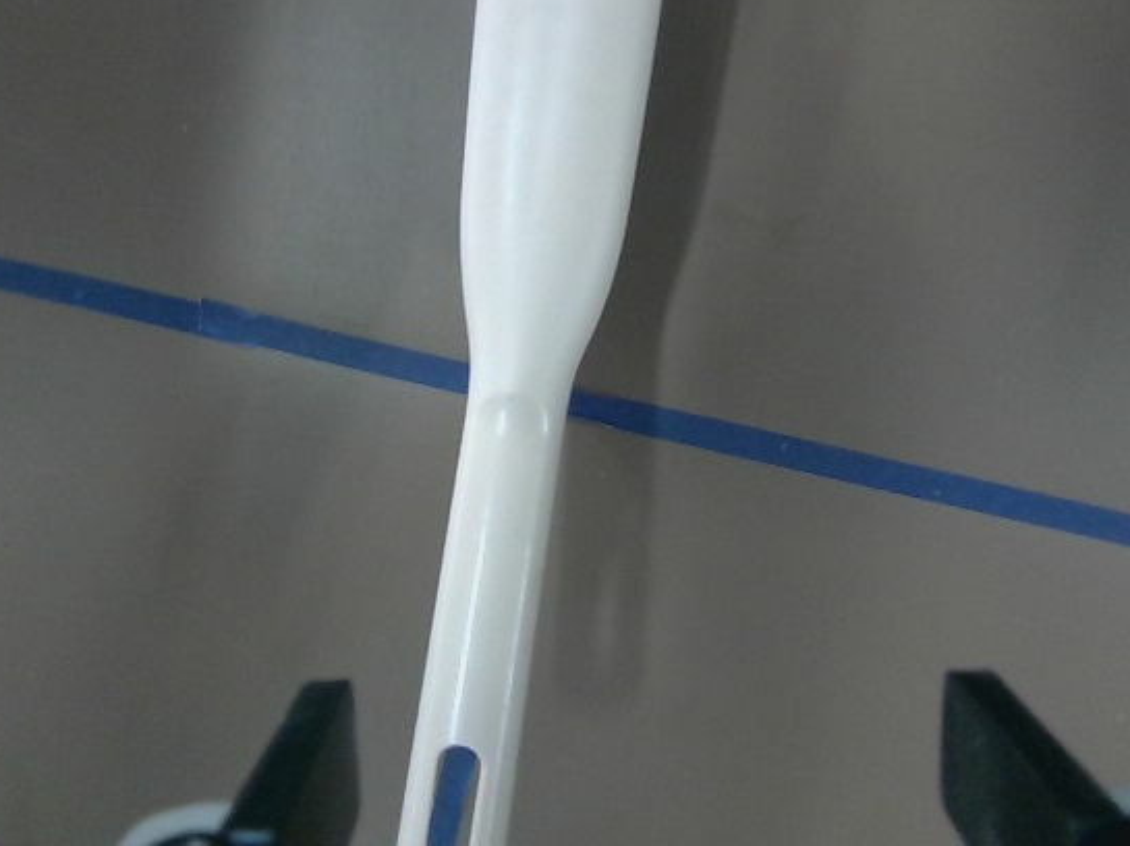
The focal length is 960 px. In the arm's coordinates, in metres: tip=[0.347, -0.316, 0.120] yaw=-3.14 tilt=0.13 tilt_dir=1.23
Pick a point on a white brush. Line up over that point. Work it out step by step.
White brush: pixel (548, 162)
Going straight down, the gripper lands at: (633, 455)
Error right in the picture ~ -0.020 m
Error up in the picture ~ 0.086 m
Picture right, in the arm's axes = (cos(yaw), sin(yaw)) = (cos(-3.14), sin(-3.14)) = (-1.000, -0.002)
Picture up, in the arm's axes = (-sin(yaw), cos(yaw)) = (0.002, -1.000)
Move = error right * picture right + error up * picture up = -0.020 * (-1.000, -0.002) + 0.086 * (0.002, -1.000) = (0.020, -0.086) m
New position = tip + move = (0.347, -0.316) + (0.020, -0.086) = (0.367, -0.402) m
Distance to move = sqrt(0.020**2 + (-0.086)**2) = 0.088 m
Lined up before moving (within 0.02 m)? 0.088 >= 0.02, so no
